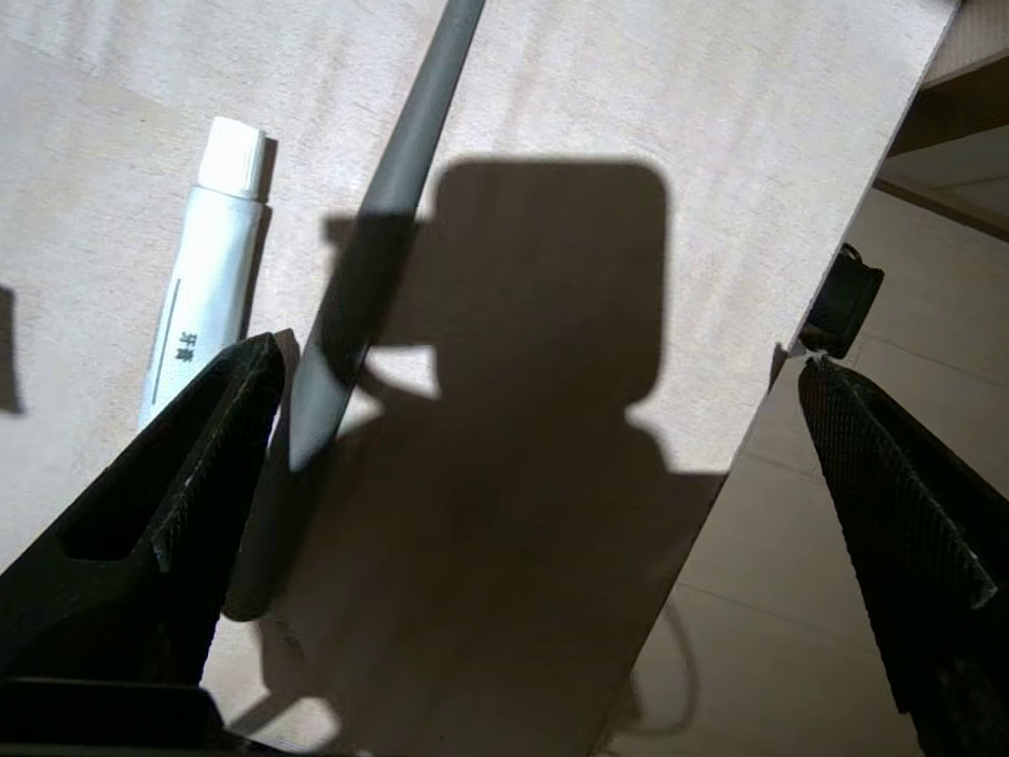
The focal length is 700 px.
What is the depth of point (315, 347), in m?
0.136
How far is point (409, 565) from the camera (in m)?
0.145
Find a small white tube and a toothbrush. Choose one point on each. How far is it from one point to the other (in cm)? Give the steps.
Small white tube: at (208, 271), depth ≈ 12.3 cm
Toothbrush: at (398, 183), depth ≈ 13.3 cm
Difference across the image ≈ 3.7 cm
Depth difference = 13.3 − 12.3 = 1.0 cm
Total distance = √(difference across the image² + depth difference²) = √(3.7² + 1.0²) = 3.8 cm
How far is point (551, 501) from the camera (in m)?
0.144
